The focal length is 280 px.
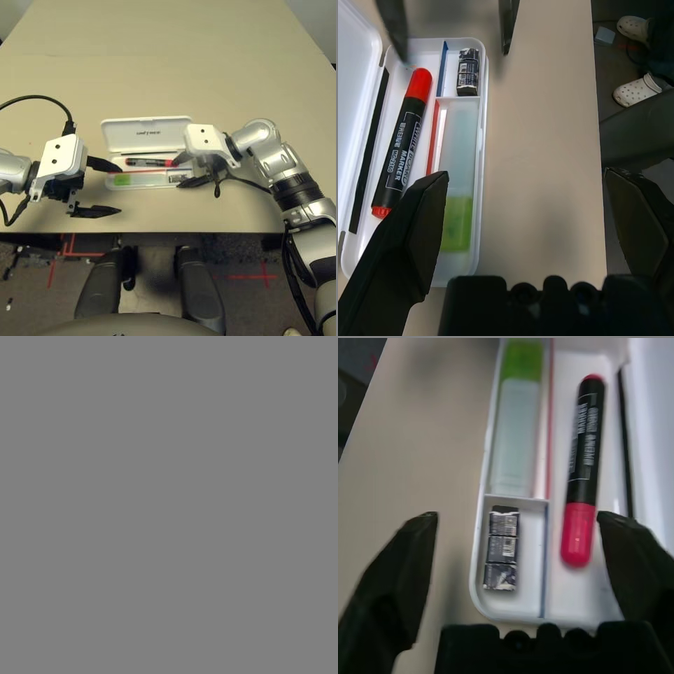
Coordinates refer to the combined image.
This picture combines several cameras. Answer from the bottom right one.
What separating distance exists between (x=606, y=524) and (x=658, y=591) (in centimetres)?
3.9

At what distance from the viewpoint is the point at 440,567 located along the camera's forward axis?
0.151m

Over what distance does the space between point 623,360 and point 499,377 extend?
0.297ft

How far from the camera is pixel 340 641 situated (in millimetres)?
60

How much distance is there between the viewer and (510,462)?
168 mm

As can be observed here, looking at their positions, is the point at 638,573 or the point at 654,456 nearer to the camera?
the point at 638,573

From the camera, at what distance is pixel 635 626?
0.064 metres

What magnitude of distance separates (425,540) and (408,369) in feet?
0.488

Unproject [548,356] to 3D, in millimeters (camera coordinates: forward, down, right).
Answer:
(196, -106, 30)

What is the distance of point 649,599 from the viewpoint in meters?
0.083

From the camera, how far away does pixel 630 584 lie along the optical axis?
9.4cm

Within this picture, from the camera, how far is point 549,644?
61mm

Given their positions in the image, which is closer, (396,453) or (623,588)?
(623,588)

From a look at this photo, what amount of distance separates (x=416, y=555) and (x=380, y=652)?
0.030 m

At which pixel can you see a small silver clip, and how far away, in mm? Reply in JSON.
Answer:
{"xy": [504, 547], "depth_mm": 142}

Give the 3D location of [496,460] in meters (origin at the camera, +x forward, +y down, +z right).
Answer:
(0.168, -0.027, -0.006)

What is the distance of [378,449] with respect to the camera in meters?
0.171
